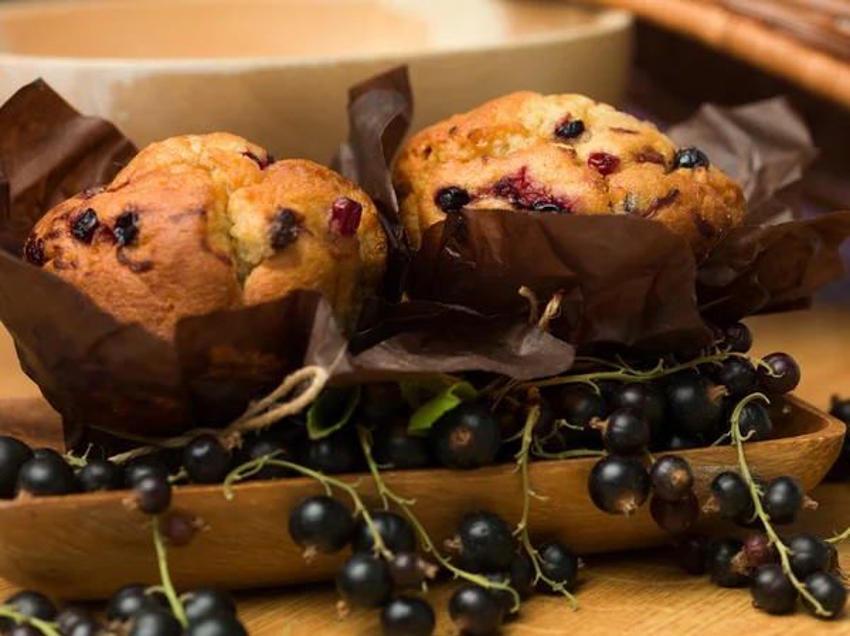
lens-to-spot at pixel (x=485, y=318) distance (centimetres): 35.8
estimated 3D distance, the berry-studded muffin seen at (x=214, y=235) to the blackcurrant berry seen at (x=466, y=436) (centimetres): 6.5
the berry-studded muffin seen at (x=214, y=235) z distance from camera (centimetres): 34.3
